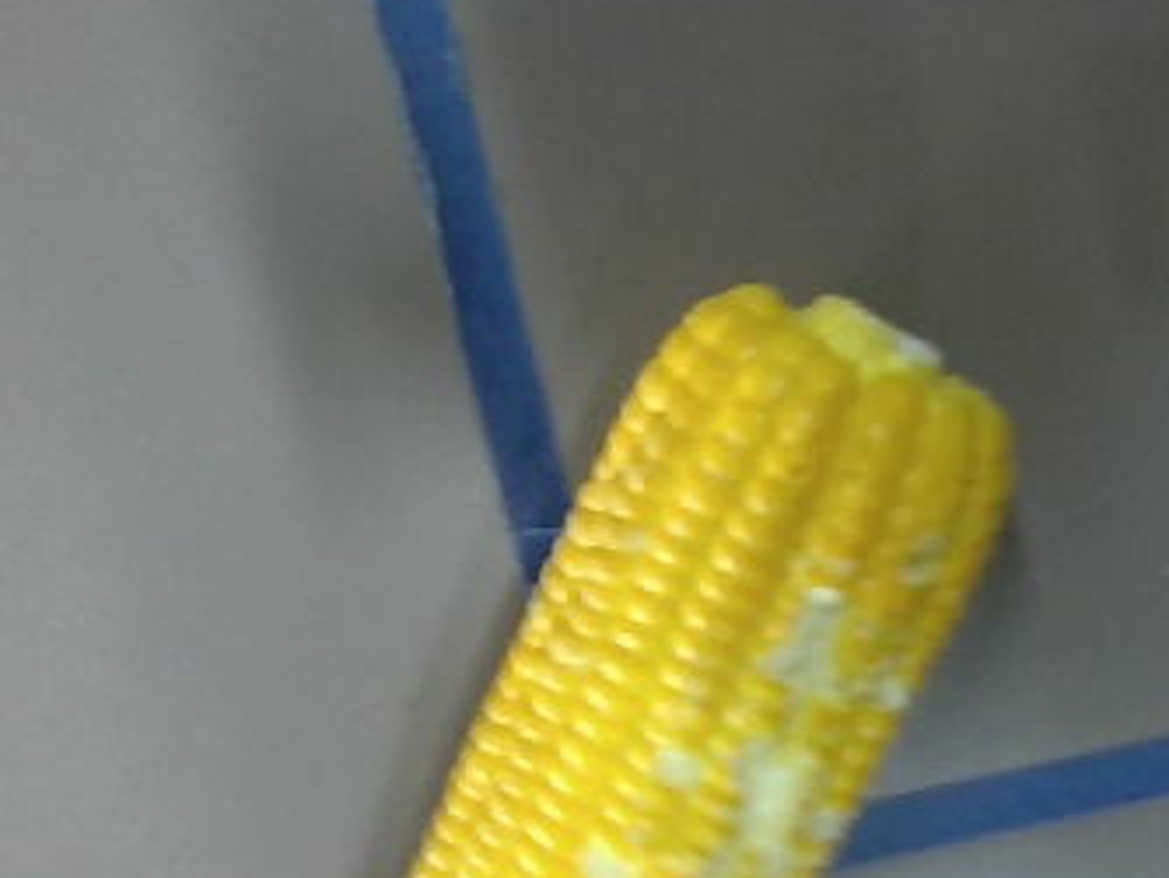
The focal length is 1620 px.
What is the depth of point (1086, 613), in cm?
24.9
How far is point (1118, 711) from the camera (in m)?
0.25
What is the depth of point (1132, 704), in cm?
25.3
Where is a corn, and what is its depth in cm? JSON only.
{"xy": [785, 522], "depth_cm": 20.1}
